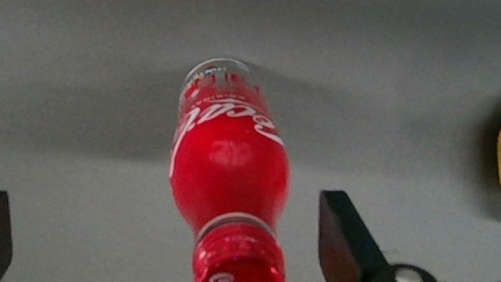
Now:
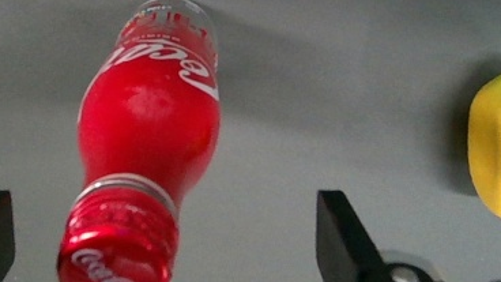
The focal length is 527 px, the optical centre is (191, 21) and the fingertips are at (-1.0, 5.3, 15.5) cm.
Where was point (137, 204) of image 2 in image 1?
[252, 236]
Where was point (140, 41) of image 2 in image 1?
[213, 101]
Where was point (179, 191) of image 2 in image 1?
[271, 226]
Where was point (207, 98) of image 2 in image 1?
[279, 147]
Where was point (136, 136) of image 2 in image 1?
[232, 182]
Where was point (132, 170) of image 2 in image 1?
[238, 210]
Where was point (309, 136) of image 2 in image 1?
[354, 176]
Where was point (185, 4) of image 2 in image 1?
[236, 64]
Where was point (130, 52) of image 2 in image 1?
[207, 112]
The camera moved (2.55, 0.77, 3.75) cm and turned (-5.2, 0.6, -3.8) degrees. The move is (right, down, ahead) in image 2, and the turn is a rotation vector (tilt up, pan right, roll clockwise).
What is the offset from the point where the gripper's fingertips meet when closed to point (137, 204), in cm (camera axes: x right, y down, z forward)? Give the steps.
In image 1: (252, 236)
Lens distortion: small
Without the rotation = (252, 236) rotated by (5.2, -0.6, 3.8) degrees = (232, 185)
Disparity in x = 232 − 137 = 95 px
Pixels from centre = 232 − 191 = 41 px
Depth = (focal length × move right − pixels from centre × move ahead) / disparity = (527 × 2.55 − 41 × 3.75) / 95 = (1343.85 − 153.75) / 95 = 1190.1 / 95 = 12.5 cm
Right of the camera = (x − centre x) × depth / focal length = (137 − 191) × 12.5 / 527 = -1.3 cm
Down from the camera = (y − centre y) × depth / focal length = (204 − 21) × 12.5 / 527 = 4.3 cm
From the fingertips = (right, down, depth) − fingertips = (-1.3, 4.3, 12.5) − (-1.0, 5.3, 15.5) = (-0.3, -1.0, -3.0) cm
Would closing now pinch that exact spot? maybe
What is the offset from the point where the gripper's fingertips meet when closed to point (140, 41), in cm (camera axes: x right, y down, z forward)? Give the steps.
In image 1: (213, 101)
Lens distortion: small
Without the rotation = (213, 101) rotated by (5.2, -0.6, 3.8) degrees = (204, 54)
Disparity in x = 204 − 140 = 64 px
Pixels from centre = 204 − 191 = 13 px
Depth = (focal length × move right − pixels from centre × move ahead) / disparity = (527 × 2.55 − 13 × 3.75) / 64 = (1343.85 − 48.75) / 64 = 1295.1 / 64 = 20.2 cm
Right of the camera = (x − centre x) × depth / focal length = (140 − 191) × 20.2 / 527 = -2.0 cm
Down from the camera = (y − centre y) × depth / focal length = (41 − 21) × 20.2 / 527 = 0.8 cm
From the fingertips = (right, down, depth) − fingertips = (-2.0, 0.8, 20.2) − (-1.0, 5.3, 15.5) = (-1.0, -4.5, 4.7) cm
Would closing now pinch that exact spot? no
